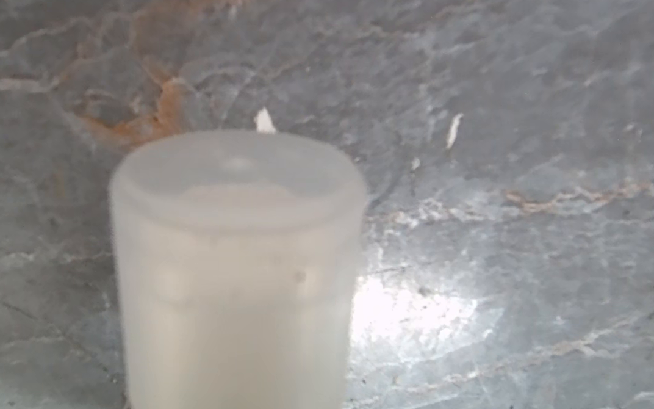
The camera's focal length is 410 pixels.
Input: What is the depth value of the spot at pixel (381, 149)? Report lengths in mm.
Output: 77 mm
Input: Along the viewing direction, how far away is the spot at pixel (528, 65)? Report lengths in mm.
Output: 78 mm
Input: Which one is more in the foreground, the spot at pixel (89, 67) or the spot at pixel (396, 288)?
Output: the spot at pixel (89, 67)
